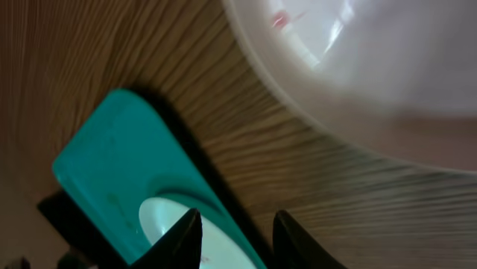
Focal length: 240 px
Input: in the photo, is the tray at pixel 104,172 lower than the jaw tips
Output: No.
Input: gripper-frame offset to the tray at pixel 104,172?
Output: Left: 7.9 in, then down: 5.3 in, then forward: 9.2 in.
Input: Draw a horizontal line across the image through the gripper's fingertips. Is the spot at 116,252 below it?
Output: Yes.
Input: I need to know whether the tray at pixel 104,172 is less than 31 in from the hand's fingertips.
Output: Yes.
